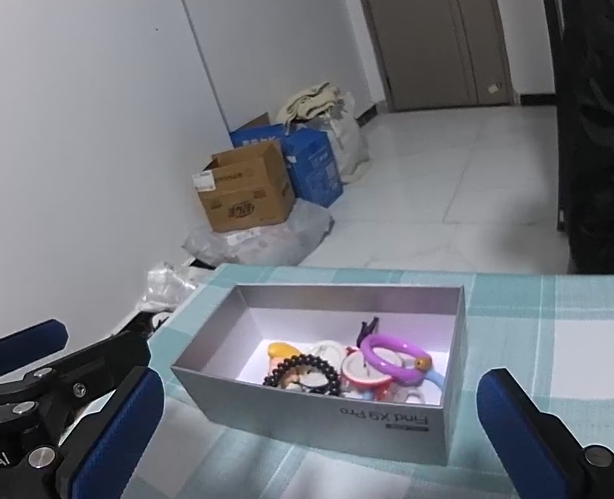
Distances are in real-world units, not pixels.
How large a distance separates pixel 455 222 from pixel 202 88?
0.979 meters

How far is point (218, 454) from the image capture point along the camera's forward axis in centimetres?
25.1

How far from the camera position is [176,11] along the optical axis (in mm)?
1156

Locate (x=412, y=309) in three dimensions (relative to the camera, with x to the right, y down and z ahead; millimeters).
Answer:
(72, 41, 265)

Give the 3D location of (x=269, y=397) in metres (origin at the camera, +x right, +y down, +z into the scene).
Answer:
(-0.022, 0.086, 0.219)

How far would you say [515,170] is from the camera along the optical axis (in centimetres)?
139.2

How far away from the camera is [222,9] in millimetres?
1333

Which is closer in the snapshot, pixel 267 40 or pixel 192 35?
pixel 192 35

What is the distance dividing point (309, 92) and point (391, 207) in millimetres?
564

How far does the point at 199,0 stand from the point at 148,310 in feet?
3.655

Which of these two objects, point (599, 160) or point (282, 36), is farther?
point (282, 36)

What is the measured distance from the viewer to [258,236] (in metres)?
1.202

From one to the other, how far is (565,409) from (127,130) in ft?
3.962

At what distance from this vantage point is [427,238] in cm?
117.3

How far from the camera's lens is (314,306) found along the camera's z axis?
0.301m

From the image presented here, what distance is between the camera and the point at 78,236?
969 millimetres

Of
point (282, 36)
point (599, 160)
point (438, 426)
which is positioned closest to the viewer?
point (438, 426)

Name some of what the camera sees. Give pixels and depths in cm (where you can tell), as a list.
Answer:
- grey open box (331, 420): 20.8 cm
- purple ring (393, 350)
- black bead bracelet (302, 370)
- cardboard box (247, 197): 121.0 cm
